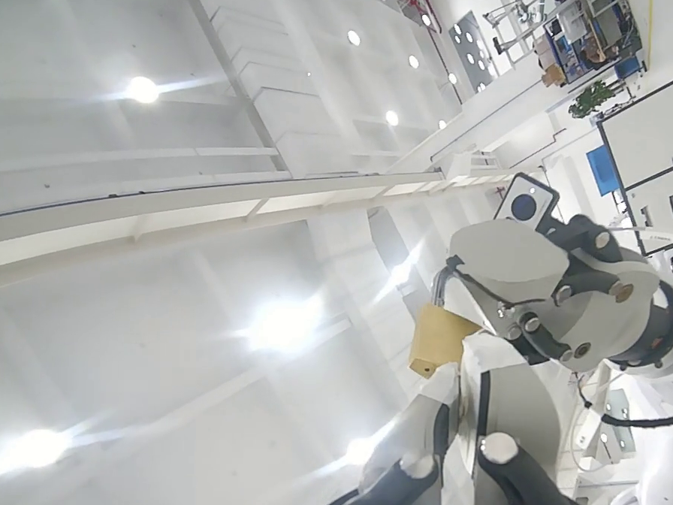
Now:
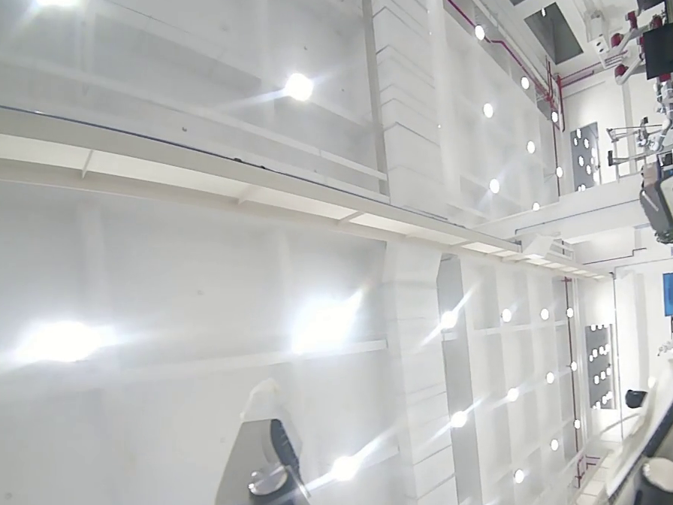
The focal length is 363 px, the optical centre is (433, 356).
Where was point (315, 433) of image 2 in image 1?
[317, 432]
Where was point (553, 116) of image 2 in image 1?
[425, 20]
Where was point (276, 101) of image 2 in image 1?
[126, 116]
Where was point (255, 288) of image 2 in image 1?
[195, 319]
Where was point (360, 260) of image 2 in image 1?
[287, 248]
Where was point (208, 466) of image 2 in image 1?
[229, 503]
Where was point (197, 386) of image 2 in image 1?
[183, 436]
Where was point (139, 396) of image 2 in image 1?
[131, 469]
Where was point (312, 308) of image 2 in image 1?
[260, 315]
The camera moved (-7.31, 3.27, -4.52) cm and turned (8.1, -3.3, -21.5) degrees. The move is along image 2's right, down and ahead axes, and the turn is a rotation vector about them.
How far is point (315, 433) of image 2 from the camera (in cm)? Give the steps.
In image 1: (317, 432)
Lens distortion: small
With the camera's turn undone = (317, 432) rotated by (-8.1, 3.3, 21.5) degrees = (307, 439)
Disparity in x = 307 − 315 = -8 px, too small to triangulate
Estimated depth ≈ 337.7 cm
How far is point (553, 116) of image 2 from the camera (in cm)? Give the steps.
In image 1: (425, 20)
Lens distortion: too large to triangulate
Estimated depth ≈ 652.0 cm
